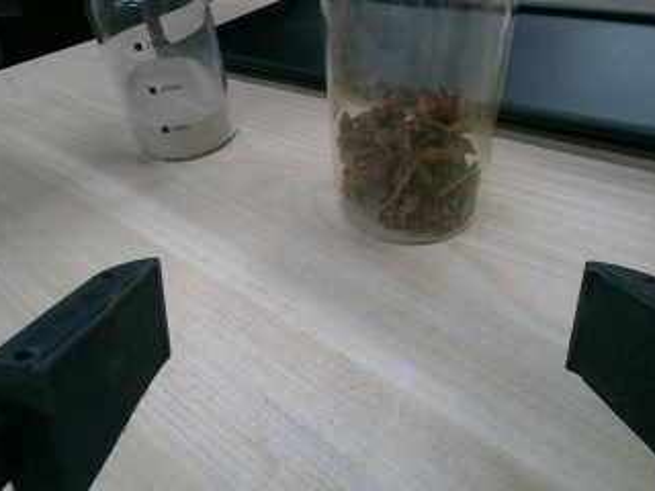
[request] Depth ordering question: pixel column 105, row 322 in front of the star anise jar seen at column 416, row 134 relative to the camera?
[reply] Yes
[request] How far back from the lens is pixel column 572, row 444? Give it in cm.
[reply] Depth: 12.1 cm.
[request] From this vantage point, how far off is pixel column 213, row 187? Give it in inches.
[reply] Depth: 9.0 in.
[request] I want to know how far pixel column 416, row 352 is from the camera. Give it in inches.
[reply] It's roughly 5.8 in from the lens.
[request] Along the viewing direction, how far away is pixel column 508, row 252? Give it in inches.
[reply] Pixel column 508, row 252 sits about 7.0 in away.
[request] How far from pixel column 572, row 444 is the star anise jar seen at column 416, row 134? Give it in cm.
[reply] Straight line: 10.8 cm.
